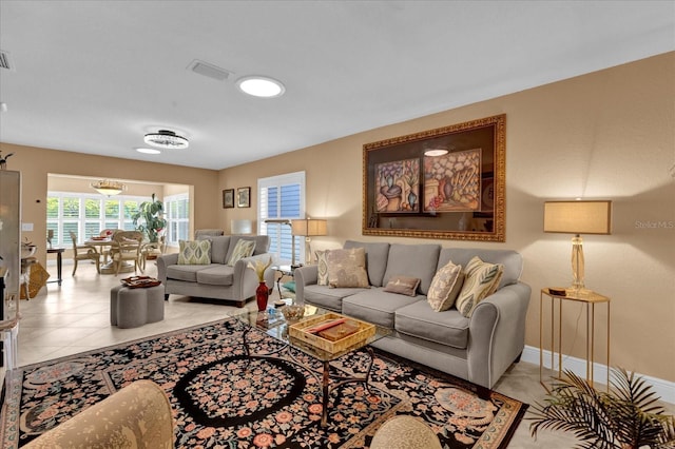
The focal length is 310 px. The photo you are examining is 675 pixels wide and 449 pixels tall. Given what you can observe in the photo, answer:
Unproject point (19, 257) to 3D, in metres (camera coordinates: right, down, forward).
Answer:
(-3.12, 0.33, 3.04)

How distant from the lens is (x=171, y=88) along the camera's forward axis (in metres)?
2.91

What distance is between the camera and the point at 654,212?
2254mm

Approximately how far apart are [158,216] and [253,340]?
730cm

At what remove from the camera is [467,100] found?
10.3 feet

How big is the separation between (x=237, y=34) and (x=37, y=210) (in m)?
5.38

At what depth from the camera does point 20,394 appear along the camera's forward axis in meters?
2.16

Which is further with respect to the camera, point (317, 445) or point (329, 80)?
point (329, 80)

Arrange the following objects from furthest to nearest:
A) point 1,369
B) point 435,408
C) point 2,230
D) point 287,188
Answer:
point 287,188 → point 2,230 → point 1,369 → point 435,408

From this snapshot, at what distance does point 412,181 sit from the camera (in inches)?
145

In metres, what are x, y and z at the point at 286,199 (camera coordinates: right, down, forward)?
(-0.91, -0.44, 5.55)

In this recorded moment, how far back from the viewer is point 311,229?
4.38m

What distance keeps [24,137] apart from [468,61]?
604 centimetres

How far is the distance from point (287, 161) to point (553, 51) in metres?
4.06

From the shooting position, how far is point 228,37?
2.13 m

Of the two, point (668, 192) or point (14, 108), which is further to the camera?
point (14, 108)

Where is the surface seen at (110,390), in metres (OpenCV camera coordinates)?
(-1.62, 1.19, 2.22)

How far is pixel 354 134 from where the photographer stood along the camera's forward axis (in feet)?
14.2

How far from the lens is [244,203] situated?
6512mm

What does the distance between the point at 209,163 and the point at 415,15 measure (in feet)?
18.7

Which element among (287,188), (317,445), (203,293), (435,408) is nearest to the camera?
(317,445)

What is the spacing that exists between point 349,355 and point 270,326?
2.71 feet

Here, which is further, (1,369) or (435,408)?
(1,369)
